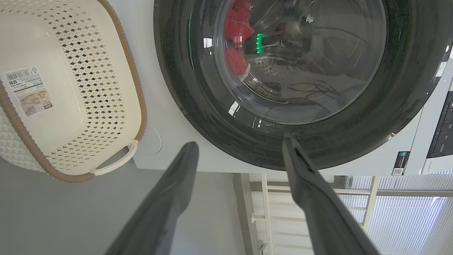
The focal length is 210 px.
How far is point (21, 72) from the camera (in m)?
0.319
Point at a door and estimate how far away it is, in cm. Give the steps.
Position in the image: (402, 44)
Edges: (161, 63), (440, 63)
Apparent size = 440 - 161 = 279 px
Actual size ≈ 43.0 cm
Distance from the camera = focal length × actual size / apparent size = 210 × 43.0 / 279 = 32.4 cm
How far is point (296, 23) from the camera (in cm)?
38.9
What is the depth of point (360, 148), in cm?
36.6
